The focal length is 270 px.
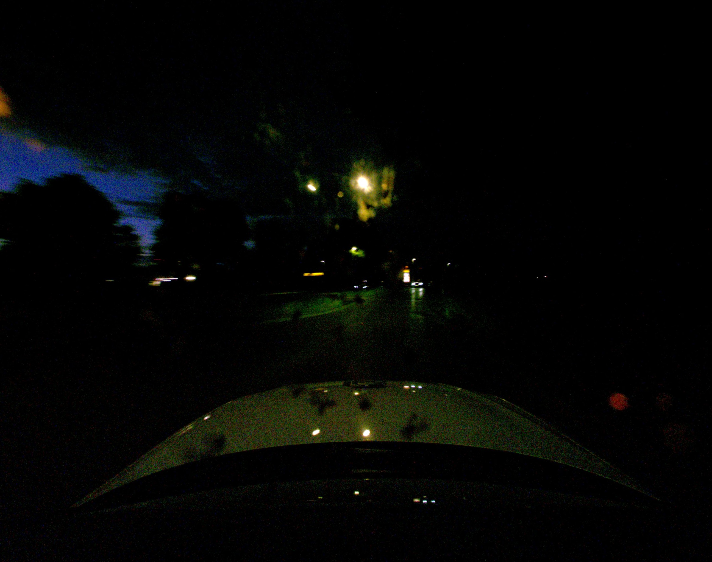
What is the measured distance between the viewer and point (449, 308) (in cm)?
1037

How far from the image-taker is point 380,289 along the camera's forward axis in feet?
85.5

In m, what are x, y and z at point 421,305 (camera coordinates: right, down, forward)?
(3.53, 1.48, 15.47)

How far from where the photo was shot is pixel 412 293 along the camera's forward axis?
1050 inches

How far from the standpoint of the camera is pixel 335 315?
1076cm

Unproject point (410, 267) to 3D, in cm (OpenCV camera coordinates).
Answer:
(1426, -351, 7662)

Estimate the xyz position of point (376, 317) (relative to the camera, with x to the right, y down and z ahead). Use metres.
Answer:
(0.58, 1.47, 10.29)

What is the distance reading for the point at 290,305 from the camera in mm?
11089

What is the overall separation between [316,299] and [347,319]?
153 inches

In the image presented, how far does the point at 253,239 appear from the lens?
41019 mm

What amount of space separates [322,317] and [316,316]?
309 millimetres

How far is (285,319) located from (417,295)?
15499 mm

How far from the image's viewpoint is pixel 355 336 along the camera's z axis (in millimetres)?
6986

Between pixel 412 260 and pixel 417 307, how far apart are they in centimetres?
6491

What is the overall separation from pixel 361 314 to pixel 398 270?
6012 centimetres

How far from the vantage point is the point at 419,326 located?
8561 millimetres

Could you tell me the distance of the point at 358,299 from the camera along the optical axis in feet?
59.2
